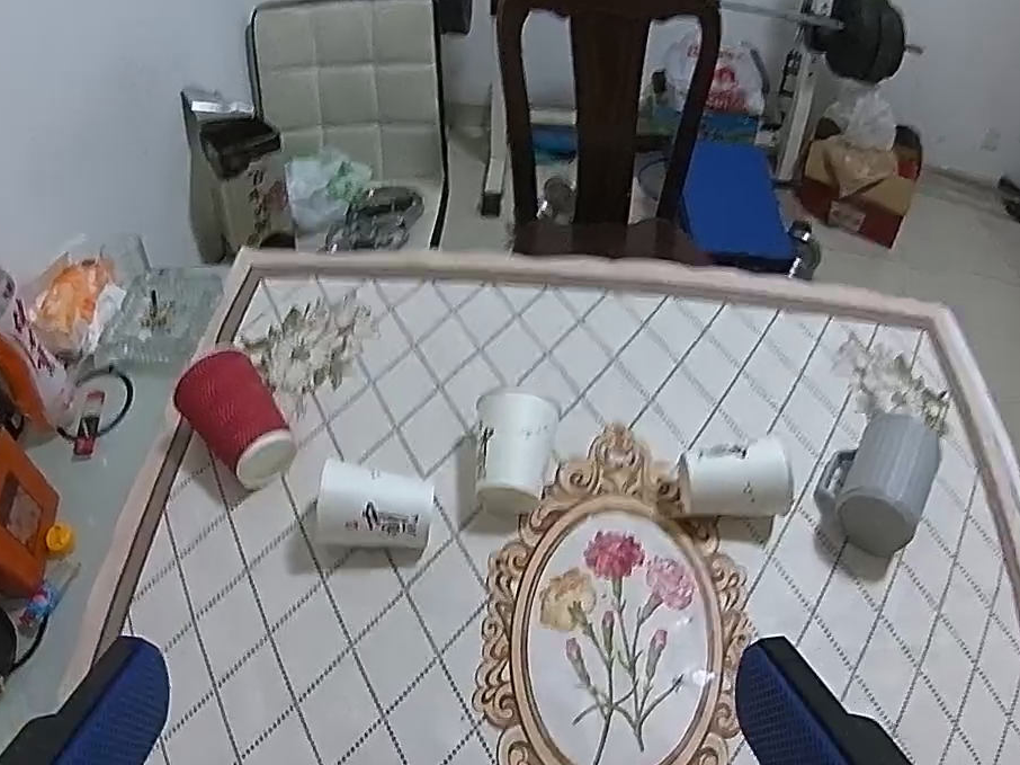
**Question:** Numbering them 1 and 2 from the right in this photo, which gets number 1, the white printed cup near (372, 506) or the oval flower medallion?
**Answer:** the oval flower medallion

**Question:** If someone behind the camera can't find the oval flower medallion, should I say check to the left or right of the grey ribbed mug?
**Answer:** left

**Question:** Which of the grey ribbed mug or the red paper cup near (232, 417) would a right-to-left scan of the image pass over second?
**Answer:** the red paper cup

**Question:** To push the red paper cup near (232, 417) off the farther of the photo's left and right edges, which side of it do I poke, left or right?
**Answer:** left

